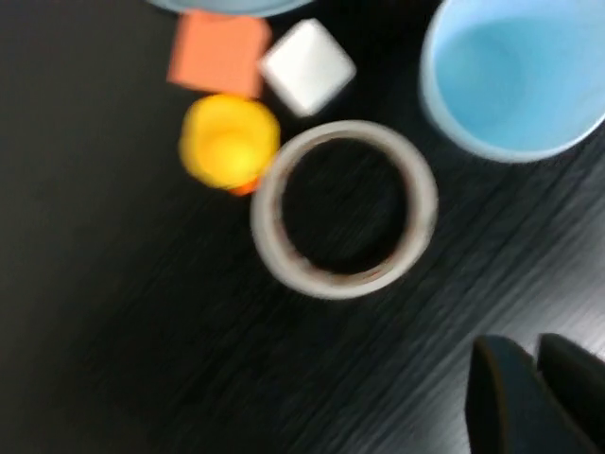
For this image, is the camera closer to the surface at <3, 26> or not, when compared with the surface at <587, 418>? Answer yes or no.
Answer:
No
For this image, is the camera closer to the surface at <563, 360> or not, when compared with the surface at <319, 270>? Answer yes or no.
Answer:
Yes
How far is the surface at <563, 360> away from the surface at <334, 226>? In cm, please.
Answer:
22.1cm
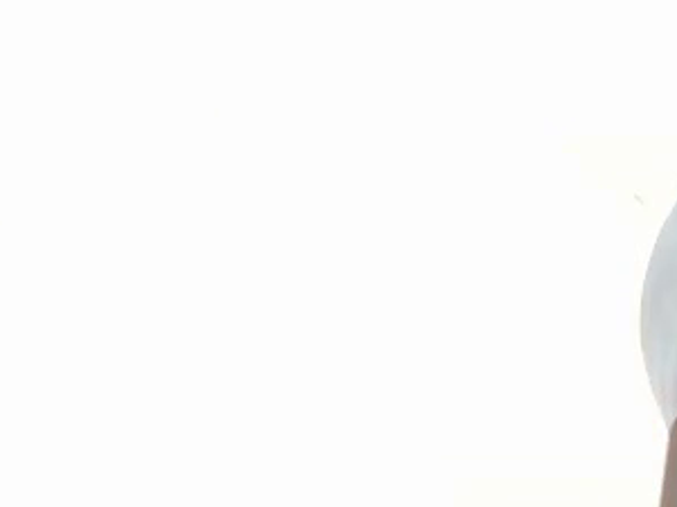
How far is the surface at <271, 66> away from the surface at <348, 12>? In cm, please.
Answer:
3.8cm
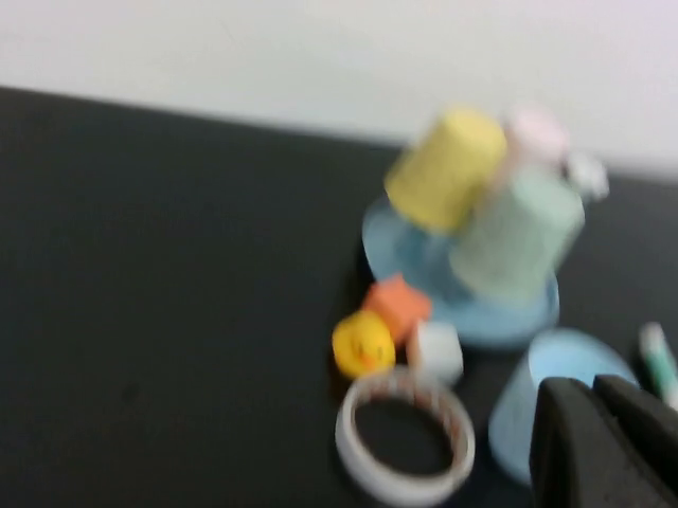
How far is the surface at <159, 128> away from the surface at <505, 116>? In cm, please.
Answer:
39.1cm
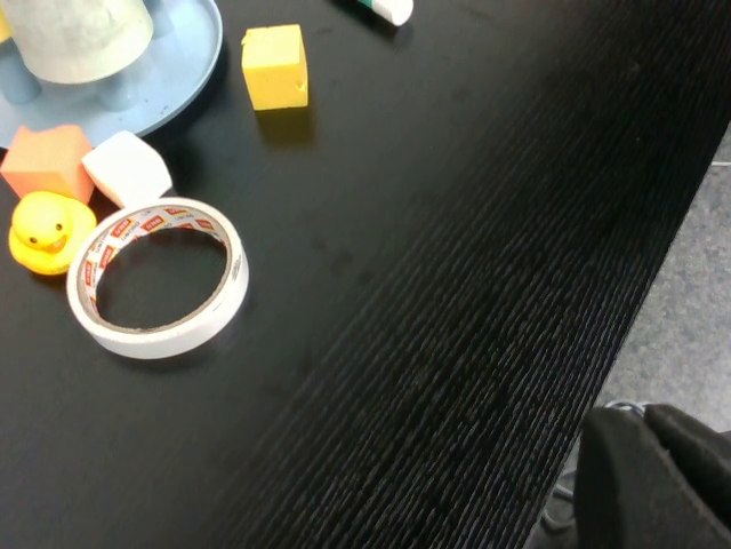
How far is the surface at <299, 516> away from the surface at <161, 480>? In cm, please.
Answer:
6.6cm
